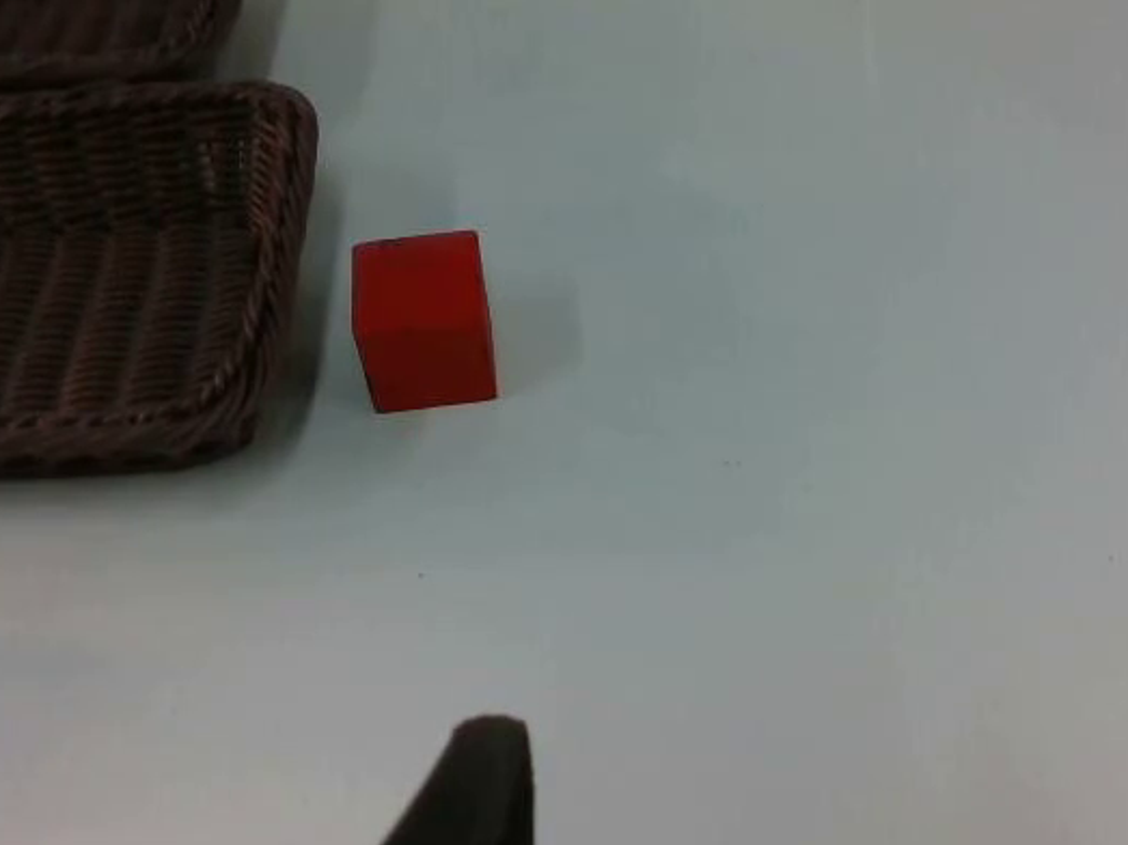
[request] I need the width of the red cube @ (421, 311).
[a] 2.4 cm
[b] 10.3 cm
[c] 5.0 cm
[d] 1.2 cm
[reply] [c] 5.0 cm
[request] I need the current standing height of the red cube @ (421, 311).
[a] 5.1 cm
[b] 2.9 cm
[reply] [a] 5.1 cm
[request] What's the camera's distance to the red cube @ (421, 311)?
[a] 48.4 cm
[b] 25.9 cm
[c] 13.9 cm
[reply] [a] 48.4 cm
